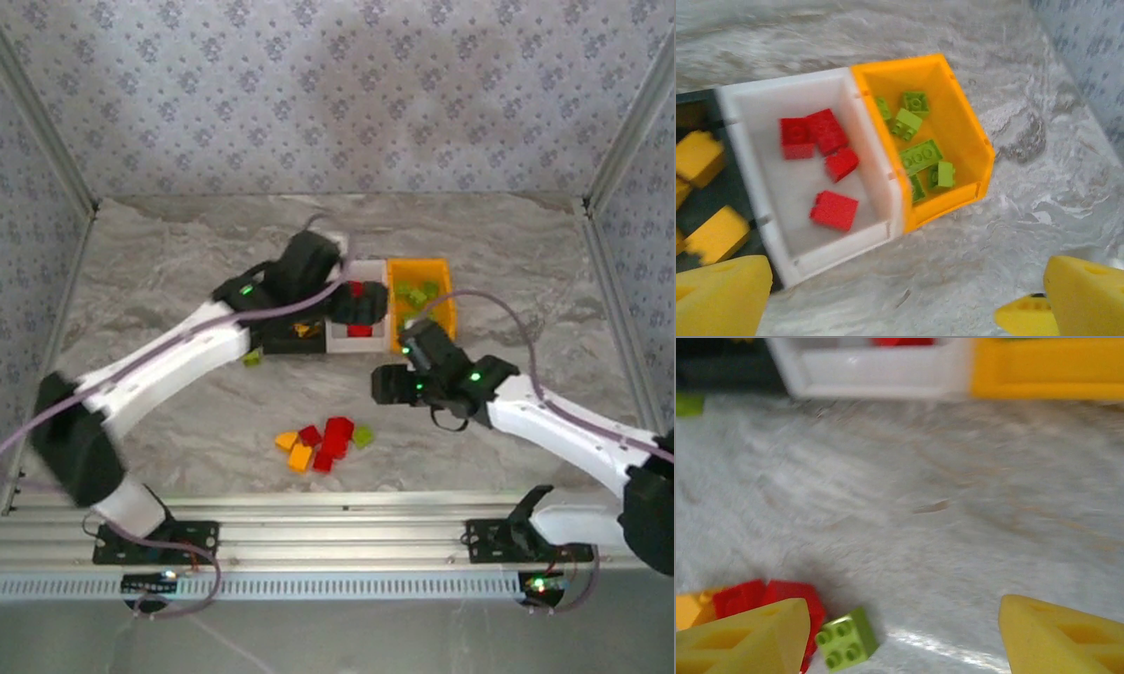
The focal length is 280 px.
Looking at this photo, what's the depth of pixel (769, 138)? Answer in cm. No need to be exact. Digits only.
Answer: 31
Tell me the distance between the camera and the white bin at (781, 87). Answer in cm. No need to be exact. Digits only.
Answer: 26
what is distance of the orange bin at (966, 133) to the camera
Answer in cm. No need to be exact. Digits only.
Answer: 32
